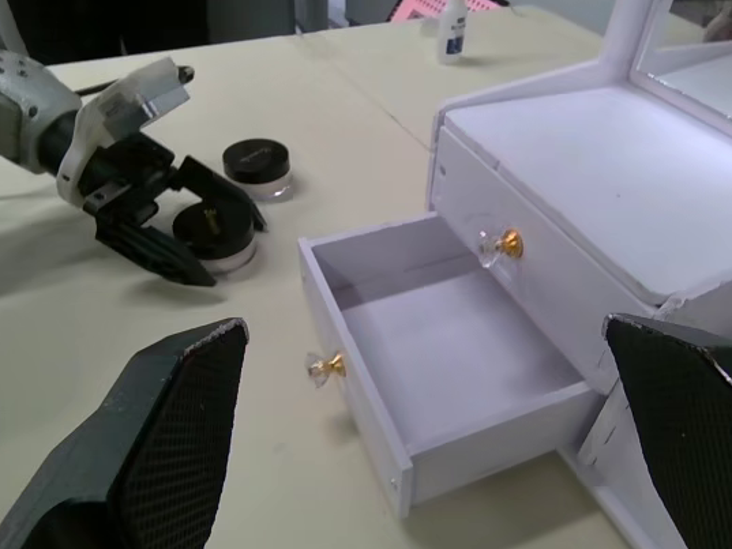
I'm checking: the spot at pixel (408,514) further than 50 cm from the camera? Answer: No
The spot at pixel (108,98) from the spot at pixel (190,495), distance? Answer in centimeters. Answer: 29.1
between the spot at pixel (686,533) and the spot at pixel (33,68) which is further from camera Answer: spot at pixel (33,68)
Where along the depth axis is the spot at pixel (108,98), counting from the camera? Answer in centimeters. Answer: 30.5
